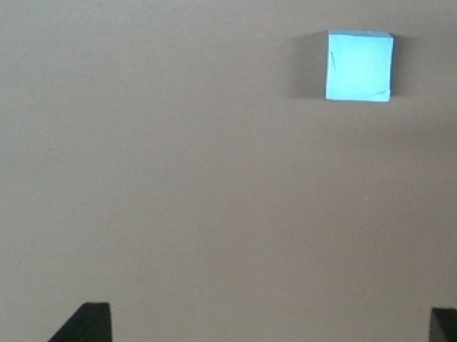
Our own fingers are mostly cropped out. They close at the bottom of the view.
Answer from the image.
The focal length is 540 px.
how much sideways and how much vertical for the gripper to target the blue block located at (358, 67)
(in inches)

2 inches right, then 4 inches up

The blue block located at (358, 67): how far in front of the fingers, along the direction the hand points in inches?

roughly 14 inches

